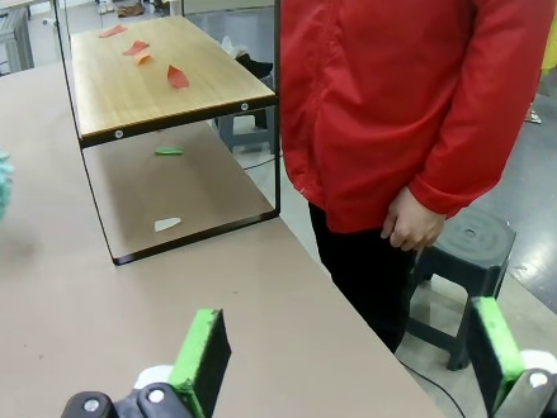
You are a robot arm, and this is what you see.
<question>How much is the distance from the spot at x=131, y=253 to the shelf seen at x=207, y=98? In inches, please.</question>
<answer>Measured in 3D, the distance from the spot at x=131, y=253 to the shelf seen at x=207, y=98 is 7.7 inches.</answer>
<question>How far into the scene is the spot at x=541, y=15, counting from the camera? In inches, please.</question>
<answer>In this image, the depth of the spot at x=541, y=15 is roughly 15.1 inches.</answer>
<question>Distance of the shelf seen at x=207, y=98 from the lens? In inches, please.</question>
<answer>The camera is separated from the shelf seen at x=207, y=98 by 18.1 inches.</answer>
